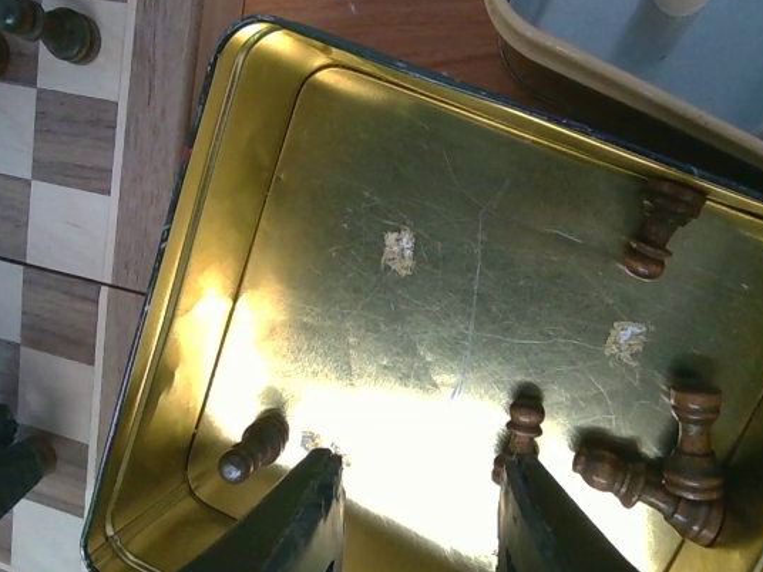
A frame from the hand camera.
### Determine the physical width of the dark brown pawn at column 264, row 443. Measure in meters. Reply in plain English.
Looks like 0.013 m.

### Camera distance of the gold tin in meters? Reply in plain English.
Somewhere near 0.183 m.

